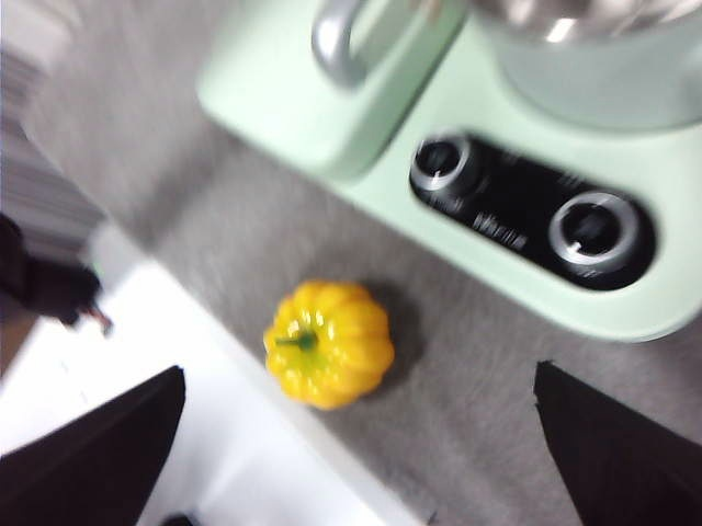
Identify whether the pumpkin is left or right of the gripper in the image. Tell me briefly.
Looks like left.
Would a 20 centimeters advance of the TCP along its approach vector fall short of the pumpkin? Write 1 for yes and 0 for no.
0
